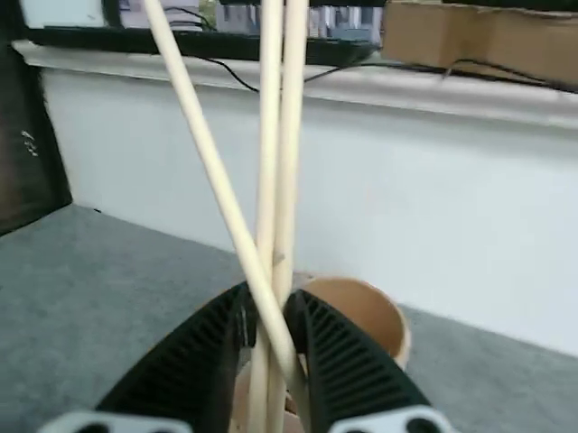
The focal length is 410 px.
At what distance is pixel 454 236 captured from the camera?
0.434m

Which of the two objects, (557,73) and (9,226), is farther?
(9,226)

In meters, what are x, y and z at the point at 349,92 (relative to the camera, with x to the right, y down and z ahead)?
(0.047, -0.121, 0.396)

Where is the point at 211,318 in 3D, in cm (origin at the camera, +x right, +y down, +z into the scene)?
(-2.4, 2.7, 10.7)

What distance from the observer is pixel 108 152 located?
60.5cm

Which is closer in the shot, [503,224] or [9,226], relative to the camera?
[503,224]

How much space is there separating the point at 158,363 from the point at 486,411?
1.218ft

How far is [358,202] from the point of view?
46.6cm

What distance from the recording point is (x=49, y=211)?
651 millimetres

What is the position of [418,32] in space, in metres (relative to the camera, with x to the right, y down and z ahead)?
(0.102, -0.161, 0.358)

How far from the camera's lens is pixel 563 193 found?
1.225ft

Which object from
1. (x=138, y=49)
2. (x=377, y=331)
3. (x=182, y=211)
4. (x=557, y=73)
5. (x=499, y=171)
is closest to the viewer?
(x=377, y=331)

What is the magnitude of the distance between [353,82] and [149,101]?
0.289 meters

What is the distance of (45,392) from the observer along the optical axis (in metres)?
0.363

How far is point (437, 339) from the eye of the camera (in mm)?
445

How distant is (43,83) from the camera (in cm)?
60.2

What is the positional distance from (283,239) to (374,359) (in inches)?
1.69

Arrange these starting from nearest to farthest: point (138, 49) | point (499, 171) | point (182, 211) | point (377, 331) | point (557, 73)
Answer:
point (377, 331) → point (557, 73) → point (499, 171) → point (138, 49) → point (182, 211)

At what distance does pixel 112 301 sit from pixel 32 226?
23.9 centimetres

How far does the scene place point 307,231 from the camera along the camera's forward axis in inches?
20.16

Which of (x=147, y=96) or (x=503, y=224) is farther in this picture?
(x=147, y=96)

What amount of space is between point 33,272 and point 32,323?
9.8cm

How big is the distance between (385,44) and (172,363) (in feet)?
1.168
